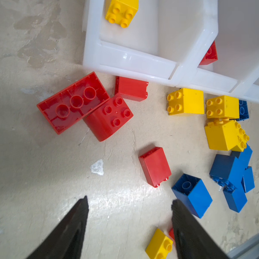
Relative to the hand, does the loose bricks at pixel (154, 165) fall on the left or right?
Right.
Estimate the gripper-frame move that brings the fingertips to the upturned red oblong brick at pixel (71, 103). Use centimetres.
6.0 cm left, 4.2 cm up and 7.7 cm forward.
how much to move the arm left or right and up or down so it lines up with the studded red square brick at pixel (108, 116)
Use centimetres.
2.6 cm left and 2.4 cm up.
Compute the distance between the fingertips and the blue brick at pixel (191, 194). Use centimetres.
Around 12.7 cm.
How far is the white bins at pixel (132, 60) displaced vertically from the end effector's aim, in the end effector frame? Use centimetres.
7.7 cm up.
